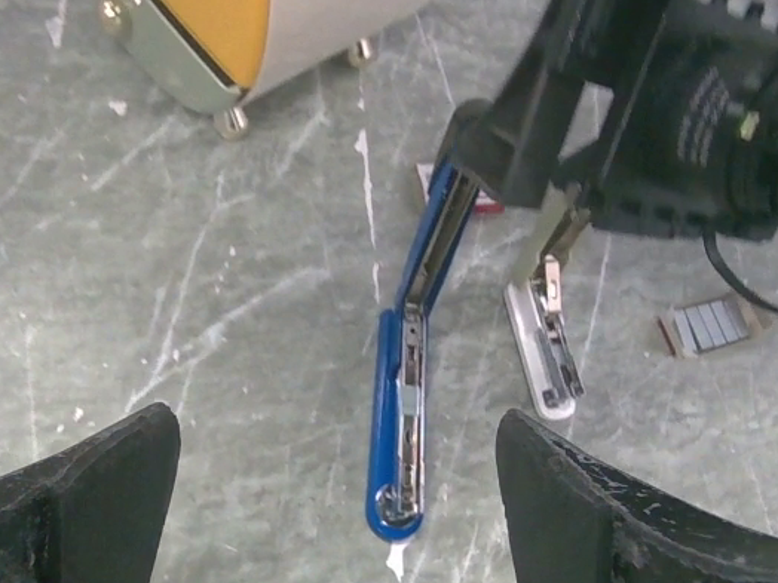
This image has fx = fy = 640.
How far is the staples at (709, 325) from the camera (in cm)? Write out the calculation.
True size ~ 3.9 cm
Endpoints: (703, 301), (716, 348)
Size in the image = sqrt((716 - 703)**2 + (348 - 301)**2) = 49 px
Distance from the camera = focal length * true size / size in the image = 640 * 3.9 / 49 = 50.9 cm
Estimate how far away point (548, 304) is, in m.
0.443
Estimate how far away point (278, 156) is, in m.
0.472
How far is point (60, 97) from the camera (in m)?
0.447
